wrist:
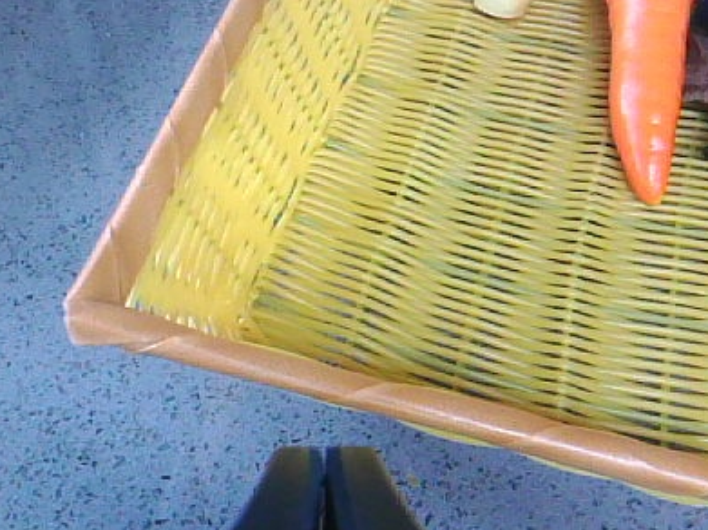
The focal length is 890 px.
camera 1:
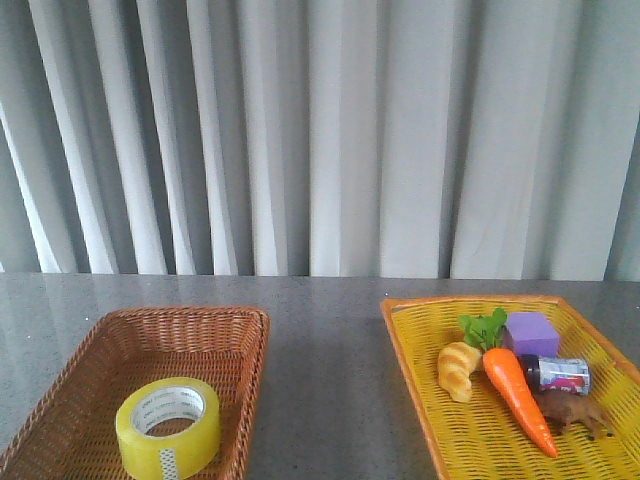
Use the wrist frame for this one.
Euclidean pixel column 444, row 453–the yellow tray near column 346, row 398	0.083 meters.
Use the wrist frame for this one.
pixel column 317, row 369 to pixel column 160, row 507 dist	0.096 meters.
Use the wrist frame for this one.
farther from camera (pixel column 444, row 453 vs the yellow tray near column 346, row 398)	Pixel column 444, row 453.
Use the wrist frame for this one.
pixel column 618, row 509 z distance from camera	0.289 meters.
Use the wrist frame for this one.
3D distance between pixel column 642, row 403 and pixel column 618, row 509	0.035 meters.
